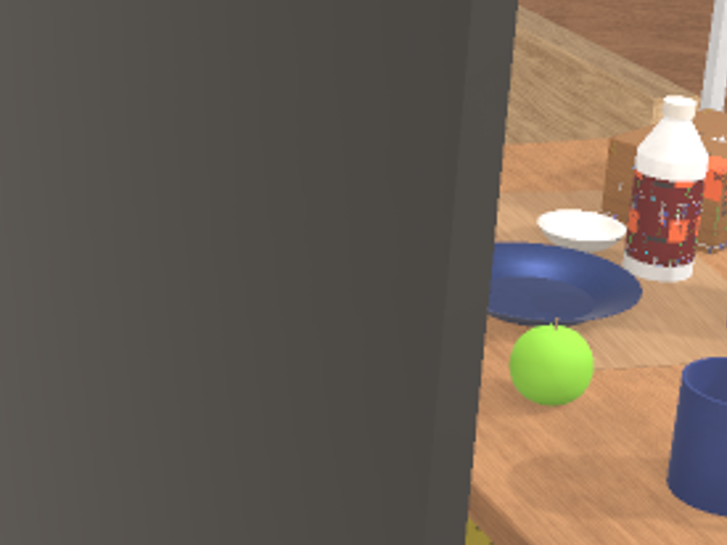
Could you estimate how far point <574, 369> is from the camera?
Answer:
1.32 meters
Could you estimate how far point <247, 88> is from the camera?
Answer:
0.90 meters
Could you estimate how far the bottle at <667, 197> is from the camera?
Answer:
1.58 meters
